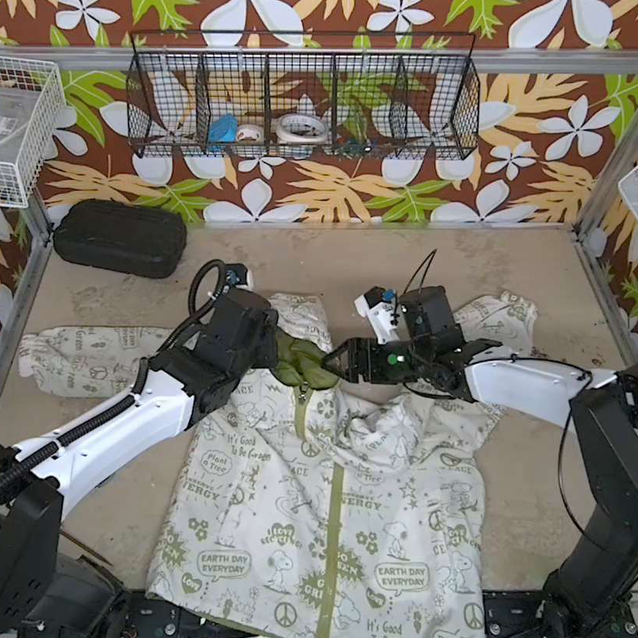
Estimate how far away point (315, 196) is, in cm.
122.6
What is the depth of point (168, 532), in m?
0.812
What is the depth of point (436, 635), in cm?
72.9
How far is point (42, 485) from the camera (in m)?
0.440
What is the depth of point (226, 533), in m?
0.827
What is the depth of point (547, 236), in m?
1.243
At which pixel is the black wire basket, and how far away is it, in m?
(242, 95), 0.997 m
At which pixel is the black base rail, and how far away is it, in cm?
(526, 625), 74.2 cm
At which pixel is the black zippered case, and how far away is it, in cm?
(101, 234), 114.4 cm
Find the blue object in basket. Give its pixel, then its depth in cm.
(223, 130), 94.7 cm
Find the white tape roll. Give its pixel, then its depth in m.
(293, 128), 1.004 m
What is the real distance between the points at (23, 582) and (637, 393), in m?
0.563
